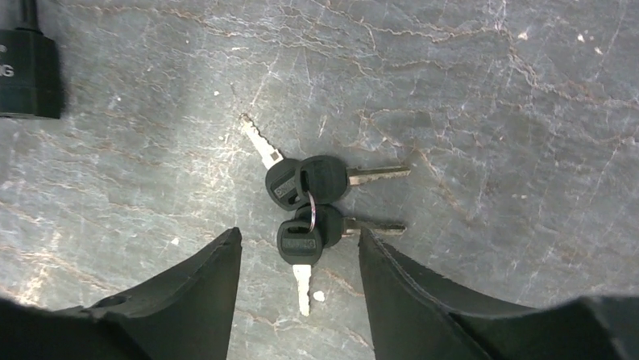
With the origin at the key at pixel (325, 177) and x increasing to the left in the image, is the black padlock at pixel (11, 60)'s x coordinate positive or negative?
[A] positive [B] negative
[A]
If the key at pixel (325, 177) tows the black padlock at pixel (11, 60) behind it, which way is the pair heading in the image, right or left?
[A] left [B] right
[B]
